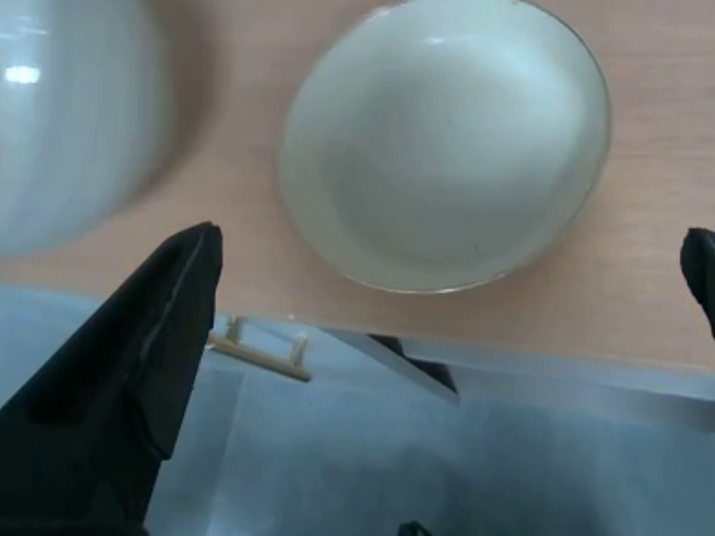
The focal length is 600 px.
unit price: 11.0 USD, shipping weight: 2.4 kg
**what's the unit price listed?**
11.0 USD

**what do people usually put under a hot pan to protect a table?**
A trivet

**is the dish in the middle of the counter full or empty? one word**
Empty

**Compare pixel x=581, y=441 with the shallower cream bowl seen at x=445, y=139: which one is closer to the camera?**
the shallower cream bowl seen at x=445, y=139

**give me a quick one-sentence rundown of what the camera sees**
A pale, empty bowl sits on a light wooden surface next to a glossy white rounded object, with dark gripper fingers at the edges and a gold-coloured handle below.

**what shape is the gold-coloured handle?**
It's a straight bar with short posts holding it off the surface.

